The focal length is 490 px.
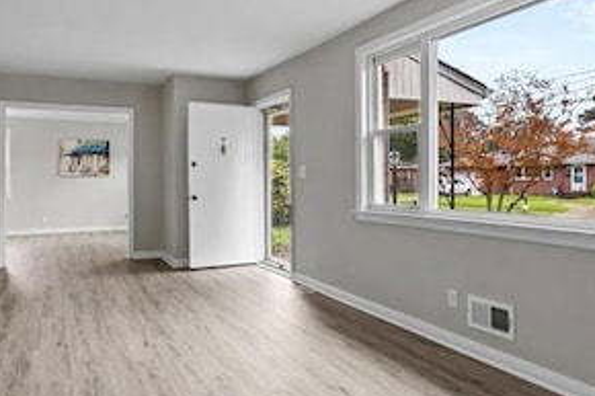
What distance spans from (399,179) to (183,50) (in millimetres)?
2347

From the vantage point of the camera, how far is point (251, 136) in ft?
19.0

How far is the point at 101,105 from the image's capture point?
5.70 m

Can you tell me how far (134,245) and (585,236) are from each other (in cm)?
496

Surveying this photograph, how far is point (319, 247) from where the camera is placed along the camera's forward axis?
4.58 meters

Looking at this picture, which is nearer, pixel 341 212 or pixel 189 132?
pixel 341 212

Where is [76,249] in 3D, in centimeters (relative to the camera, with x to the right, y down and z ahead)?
(-331, 75, 682)

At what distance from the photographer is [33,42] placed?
13.3ft

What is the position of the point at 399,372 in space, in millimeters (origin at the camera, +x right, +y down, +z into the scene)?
(503, 930, 2765)

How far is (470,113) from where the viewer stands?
3288 millimetres

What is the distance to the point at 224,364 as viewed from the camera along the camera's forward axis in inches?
109

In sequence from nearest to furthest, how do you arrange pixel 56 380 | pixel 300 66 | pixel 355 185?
1. pixel 56 380
2. pixel 355 185
3. pixel 300 66

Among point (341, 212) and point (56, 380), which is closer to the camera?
point (56, 380)

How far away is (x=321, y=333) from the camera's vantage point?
3.38 m

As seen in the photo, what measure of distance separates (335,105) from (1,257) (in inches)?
162

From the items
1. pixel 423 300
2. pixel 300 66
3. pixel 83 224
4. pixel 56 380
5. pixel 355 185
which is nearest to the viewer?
pixel 56 380

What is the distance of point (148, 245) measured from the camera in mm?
6144

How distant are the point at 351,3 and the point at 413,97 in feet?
2.62

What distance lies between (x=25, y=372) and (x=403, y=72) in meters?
3.18

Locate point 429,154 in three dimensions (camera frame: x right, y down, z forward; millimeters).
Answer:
(839, -297, 3478)

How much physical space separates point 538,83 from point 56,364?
3.08 m

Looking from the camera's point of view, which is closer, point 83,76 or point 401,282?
point 401,282

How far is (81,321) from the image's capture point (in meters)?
3.43
